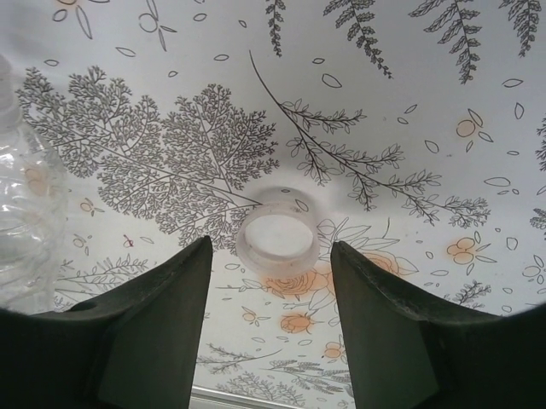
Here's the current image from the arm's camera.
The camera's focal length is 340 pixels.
**Question:** If someone looks at this photo as it is, which side, left or right, should they search for the white cap at pixel (10, 111)?
1) right 2) left
**Answer:** 2)

**Question:** Would a right-to-left scan of this photo reach the pale translucent bottle cap at pixel (277, 246) before the white cap at pixel (10, 111)?
1) no 2) yes
**Answer:** 2)

**Question:** Which of the pale translucent bottle cap at pixel (277, 246) or the white cap at pixel (10, 111) would a wiper moving upward from the image's bottom border reach sooner?
1) the pale translucent bottle cap 2) the white cap
**Answer:** 1)

